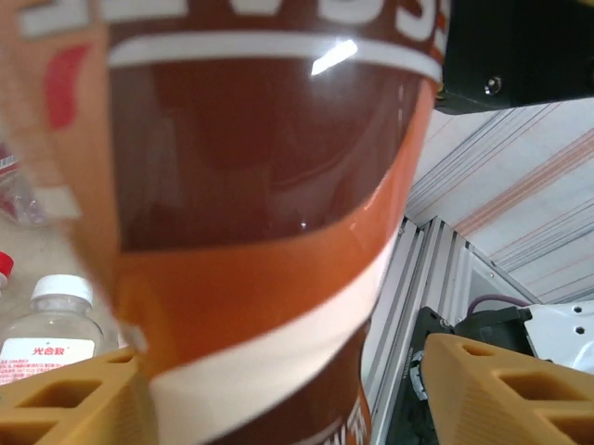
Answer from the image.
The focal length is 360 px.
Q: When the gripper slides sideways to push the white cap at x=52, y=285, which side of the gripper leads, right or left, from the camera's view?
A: left
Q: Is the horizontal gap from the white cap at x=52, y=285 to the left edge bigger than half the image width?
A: no
